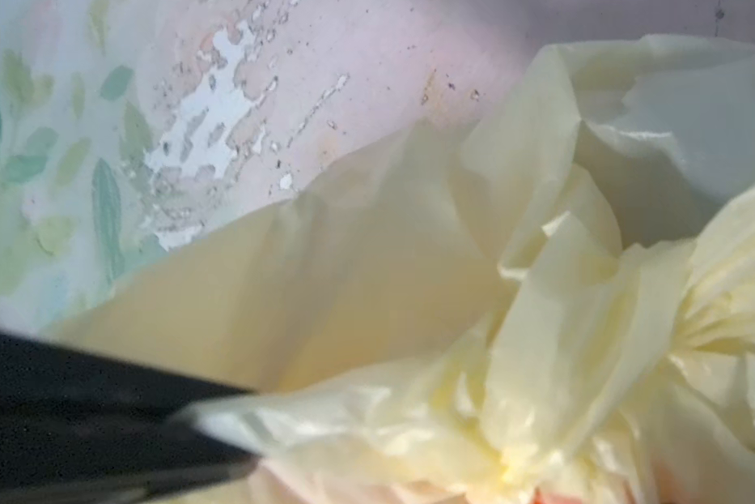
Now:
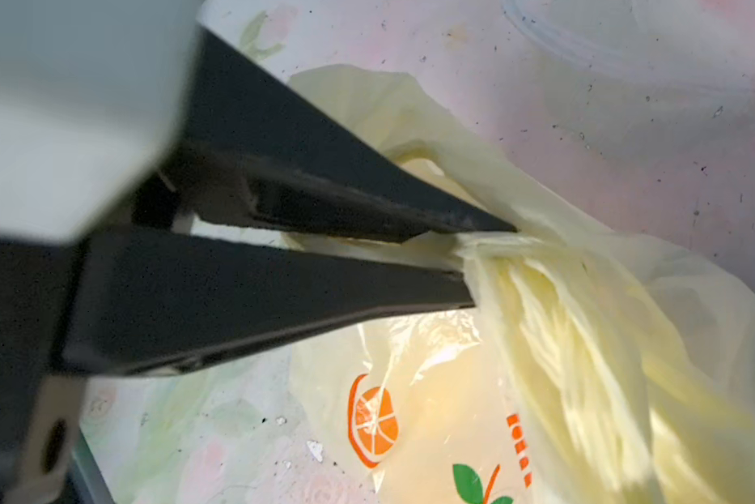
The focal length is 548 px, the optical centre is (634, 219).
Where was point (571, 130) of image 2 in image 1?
out of view
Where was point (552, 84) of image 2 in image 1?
out of view
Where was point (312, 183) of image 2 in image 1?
moved
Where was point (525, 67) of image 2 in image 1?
out of view
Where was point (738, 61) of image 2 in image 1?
out of view
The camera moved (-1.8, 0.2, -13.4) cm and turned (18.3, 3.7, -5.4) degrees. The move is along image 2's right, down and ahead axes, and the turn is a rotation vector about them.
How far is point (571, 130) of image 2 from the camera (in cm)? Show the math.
Same point in image 1: out of view, so can't triangulate
Estimated depth ≈ 36.4 cm
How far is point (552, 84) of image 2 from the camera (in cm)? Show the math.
Same point in image 1: out of view, so can't triangulate
Estimated depth ≈ 38.1 cm
